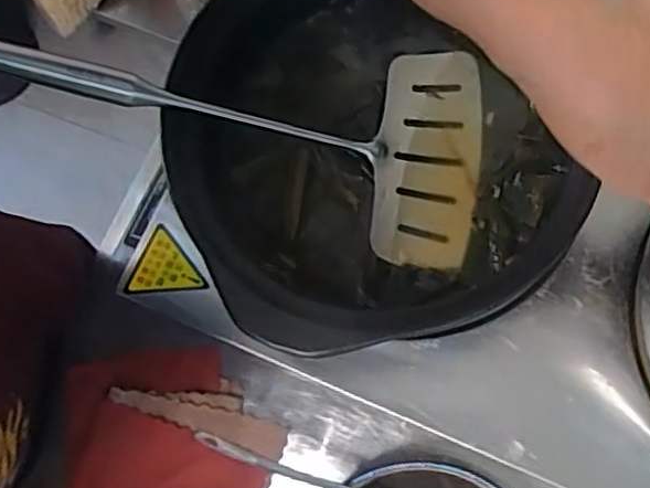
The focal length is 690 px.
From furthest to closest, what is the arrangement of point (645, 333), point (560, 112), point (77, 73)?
point (645, 333)
point (77, 73)
point (560, 112)

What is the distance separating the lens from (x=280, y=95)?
53.1 cm

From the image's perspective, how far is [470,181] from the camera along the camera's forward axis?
0.51 meters

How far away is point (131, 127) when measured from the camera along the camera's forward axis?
61.50 inches

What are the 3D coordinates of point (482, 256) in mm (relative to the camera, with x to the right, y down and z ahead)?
(114, 9, 490)

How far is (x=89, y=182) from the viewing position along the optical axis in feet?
5.13

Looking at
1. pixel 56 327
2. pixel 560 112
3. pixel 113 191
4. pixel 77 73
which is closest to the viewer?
pixel 560 112

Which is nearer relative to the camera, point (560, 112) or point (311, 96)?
point (560, 112)

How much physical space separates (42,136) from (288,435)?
46.51 inches

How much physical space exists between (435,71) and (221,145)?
170 mm

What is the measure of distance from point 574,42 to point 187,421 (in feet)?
1.61

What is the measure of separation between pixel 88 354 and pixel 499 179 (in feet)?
1.34

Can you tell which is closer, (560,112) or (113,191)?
(560,112)

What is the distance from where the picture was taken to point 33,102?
159.0cm

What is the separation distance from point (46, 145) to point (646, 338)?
1.40m

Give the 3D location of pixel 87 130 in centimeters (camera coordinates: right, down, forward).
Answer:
(-50.4, -24.5, 157.7)

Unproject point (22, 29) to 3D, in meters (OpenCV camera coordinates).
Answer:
(-0.658, -0.475, 1.629)

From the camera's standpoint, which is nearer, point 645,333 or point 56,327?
point 645,333

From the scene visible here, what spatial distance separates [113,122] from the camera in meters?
1.57

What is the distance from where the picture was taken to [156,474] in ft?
2.06

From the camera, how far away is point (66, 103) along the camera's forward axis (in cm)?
159.0

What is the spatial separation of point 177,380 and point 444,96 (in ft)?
1.16

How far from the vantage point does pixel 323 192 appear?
1.704 ft
